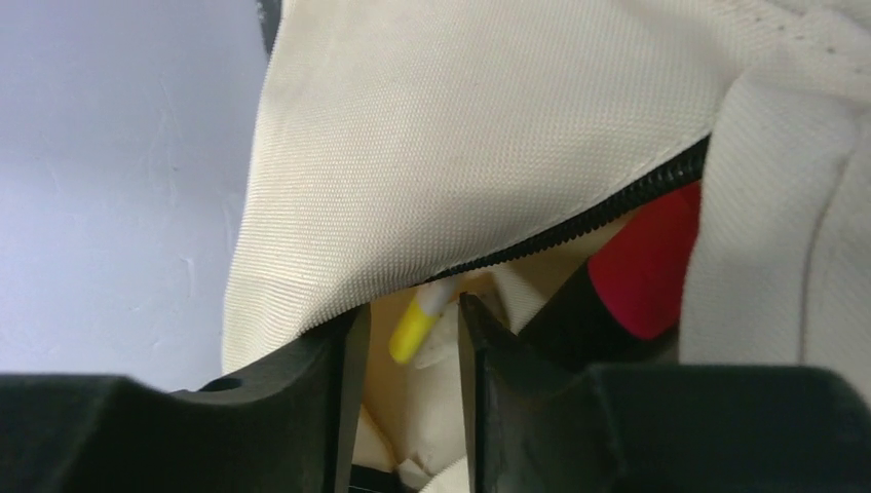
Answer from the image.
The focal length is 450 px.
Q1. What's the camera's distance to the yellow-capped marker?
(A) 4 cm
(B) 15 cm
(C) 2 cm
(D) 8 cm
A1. B

